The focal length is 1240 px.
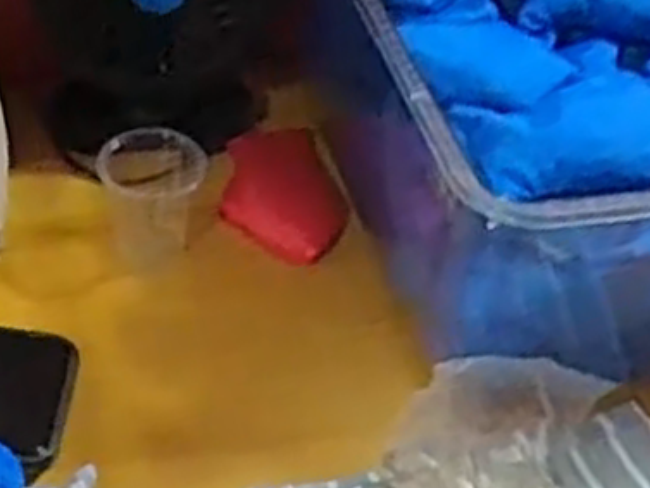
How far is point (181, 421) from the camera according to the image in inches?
20.82

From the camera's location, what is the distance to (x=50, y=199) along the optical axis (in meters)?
0.624

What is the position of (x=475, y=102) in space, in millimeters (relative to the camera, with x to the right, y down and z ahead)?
(58, -55, 507)

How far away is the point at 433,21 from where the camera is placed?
0.558m

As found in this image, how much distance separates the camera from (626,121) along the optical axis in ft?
1.658

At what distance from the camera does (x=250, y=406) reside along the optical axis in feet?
1.772

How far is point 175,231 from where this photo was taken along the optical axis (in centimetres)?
61.2

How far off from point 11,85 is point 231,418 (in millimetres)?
215

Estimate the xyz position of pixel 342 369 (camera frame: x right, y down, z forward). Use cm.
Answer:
(0.7, 5.7, 56.1)

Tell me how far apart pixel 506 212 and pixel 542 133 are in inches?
2.13

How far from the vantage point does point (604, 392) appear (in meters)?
0.552

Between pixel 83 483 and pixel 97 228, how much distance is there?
17.1 cm

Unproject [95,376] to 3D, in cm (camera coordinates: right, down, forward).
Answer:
(-10.1, 5.9, 54.0)

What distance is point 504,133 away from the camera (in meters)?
0.482

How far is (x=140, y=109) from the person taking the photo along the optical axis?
0.635 meters
